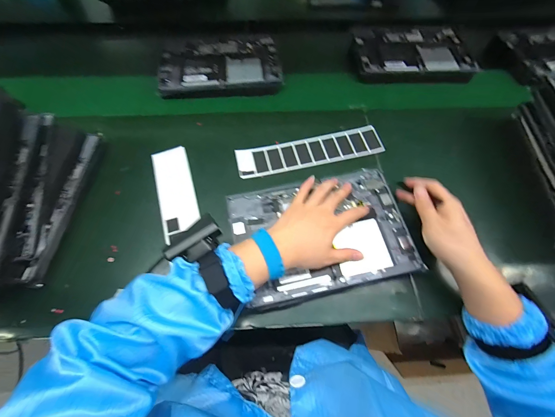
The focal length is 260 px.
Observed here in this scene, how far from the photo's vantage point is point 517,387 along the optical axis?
0.935 ft

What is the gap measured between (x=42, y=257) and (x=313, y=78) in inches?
23.02

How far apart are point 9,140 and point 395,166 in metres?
0.592

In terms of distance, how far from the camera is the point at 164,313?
10.29 inches

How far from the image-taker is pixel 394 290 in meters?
0.367

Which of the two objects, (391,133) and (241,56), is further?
(241,56)

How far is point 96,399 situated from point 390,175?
468 millimetres

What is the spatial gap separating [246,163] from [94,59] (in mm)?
900

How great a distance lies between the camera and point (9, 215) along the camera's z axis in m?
0.336

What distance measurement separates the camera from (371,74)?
54.6 cm

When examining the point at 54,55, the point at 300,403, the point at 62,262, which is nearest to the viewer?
the point at 300,403

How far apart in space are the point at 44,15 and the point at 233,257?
1439mm

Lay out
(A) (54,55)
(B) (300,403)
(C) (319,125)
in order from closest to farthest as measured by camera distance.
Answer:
1. (B) (300,403)
2. (C) (319,125)
3. (A) (54,55)

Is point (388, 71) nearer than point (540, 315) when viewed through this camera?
No

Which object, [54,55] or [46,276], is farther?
[54,55]

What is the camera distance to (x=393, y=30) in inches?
24.14

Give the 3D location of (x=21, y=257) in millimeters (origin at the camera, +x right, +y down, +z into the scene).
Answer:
(-334, 63, 332)

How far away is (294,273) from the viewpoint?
0.355 m

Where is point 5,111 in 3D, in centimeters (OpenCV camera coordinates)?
(-36.6, -13.0, 34.3)

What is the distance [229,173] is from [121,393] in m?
0.322

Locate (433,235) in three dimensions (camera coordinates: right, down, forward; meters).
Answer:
(0.208, 0.036, 0.341)

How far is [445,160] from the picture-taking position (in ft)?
1.564

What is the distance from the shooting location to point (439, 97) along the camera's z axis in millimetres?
510
